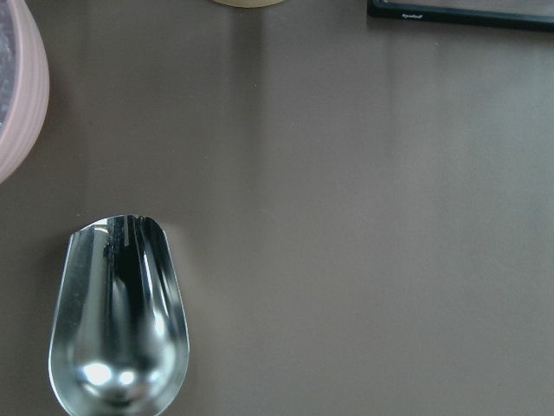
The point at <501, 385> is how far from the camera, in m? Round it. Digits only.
0.33
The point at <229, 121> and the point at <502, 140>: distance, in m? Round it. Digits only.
0.22
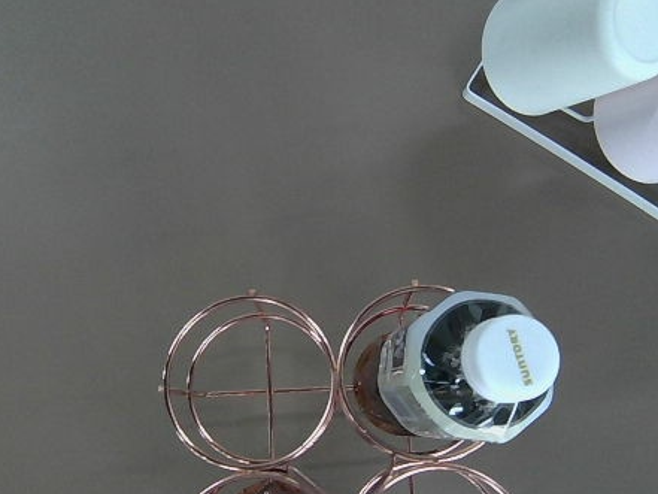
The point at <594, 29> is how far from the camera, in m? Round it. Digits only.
0.36
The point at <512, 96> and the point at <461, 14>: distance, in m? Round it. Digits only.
0.13
